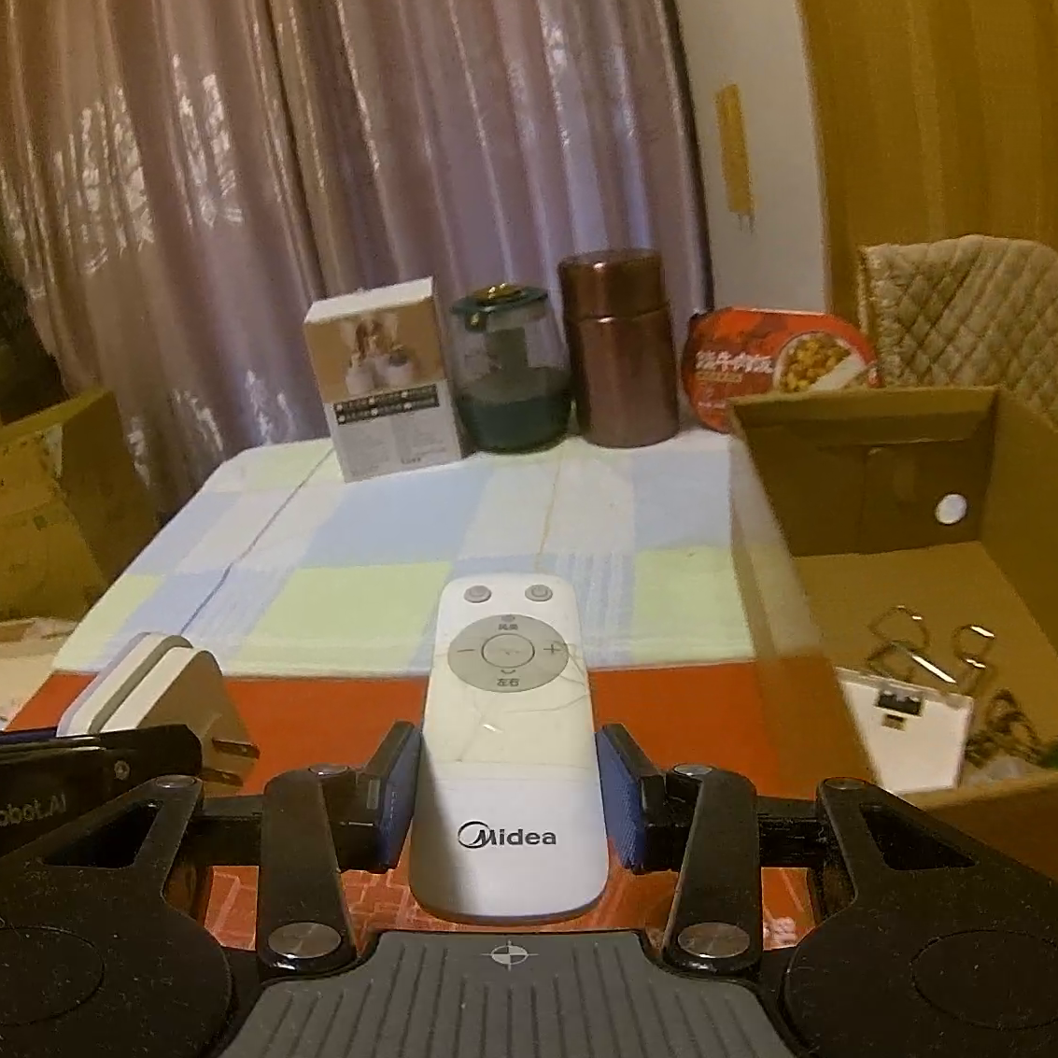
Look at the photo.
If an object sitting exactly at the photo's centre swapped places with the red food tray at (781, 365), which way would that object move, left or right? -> right
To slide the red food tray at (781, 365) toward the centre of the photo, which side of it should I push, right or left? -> right
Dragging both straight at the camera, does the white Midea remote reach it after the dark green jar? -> no
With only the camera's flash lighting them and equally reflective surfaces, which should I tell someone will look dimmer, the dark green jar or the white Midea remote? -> the dark green jar
